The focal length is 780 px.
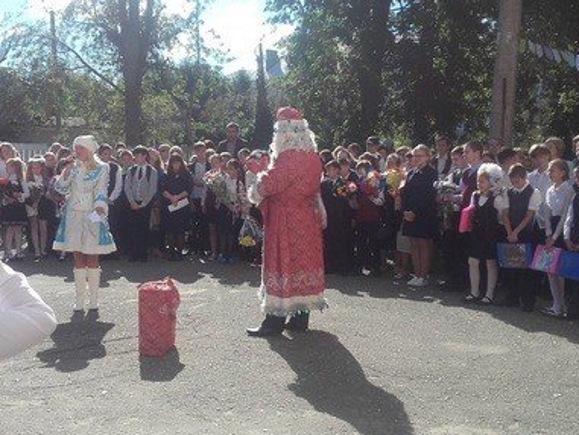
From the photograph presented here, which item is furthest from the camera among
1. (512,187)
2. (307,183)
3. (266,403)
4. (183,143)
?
(183,143)

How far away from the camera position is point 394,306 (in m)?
9.53

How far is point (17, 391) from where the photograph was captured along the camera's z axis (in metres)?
6.01

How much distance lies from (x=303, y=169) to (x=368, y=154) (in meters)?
5.67

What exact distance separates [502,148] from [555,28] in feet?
23.0

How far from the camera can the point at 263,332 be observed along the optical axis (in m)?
7.78

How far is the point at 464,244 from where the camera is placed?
10.6 meters

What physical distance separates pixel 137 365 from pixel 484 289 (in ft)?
17.2

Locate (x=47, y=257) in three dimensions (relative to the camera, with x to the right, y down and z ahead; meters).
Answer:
(-4.29, 0.72, 13.74)

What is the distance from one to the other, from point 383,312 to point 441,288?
202 centimetres

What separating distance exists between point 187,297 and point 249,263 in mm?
3401

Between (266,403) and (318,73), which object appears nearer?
(266,403)

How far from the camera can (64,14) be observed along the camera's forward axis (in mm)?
33277

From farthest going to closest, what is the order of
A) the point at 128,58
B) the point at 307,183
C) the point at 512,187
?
the point at 128,58
the point at 512,187
the point at 307,183

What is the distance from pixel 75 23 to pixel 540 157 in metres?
27.5

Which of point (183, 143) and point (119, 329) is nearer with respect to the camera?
point (119, 329)

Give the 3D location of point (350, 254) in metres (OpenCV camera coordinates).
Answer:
(0.94, 0.58, 12.24)

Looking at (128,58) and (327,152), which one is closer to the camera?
(327,152)

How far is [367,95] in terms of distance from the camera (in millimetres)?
22693

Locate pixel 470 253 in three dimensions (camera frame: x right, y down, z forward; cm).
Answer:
(226, 45, 996)

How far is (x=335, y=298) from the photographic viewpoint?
9.96 m

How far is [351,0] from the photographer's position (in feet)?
72.8

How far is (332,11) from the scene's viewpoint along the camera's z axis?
74.1 feet
